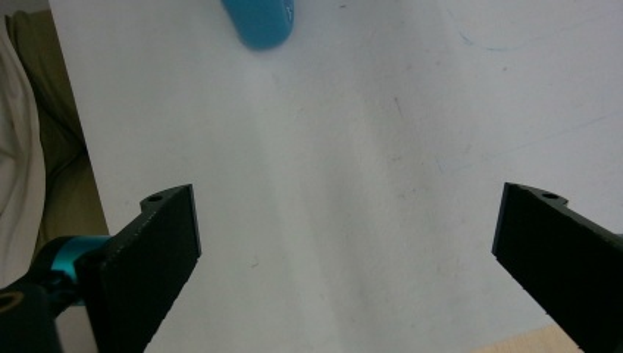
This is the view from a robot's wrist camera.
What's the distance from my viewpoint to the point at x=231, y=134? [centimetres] 24.2 cm
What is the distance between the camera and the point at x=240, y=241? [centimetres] 23.6 cm
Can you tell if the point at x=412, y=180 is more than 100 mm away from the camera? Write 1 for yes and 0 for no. 1
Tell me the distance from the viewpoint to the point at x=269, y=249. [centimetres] 23.4 cm
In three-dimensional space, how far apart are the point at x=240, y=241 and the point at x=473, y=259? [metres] 0.169 m
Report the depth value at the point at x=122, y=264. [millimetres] 65 mm
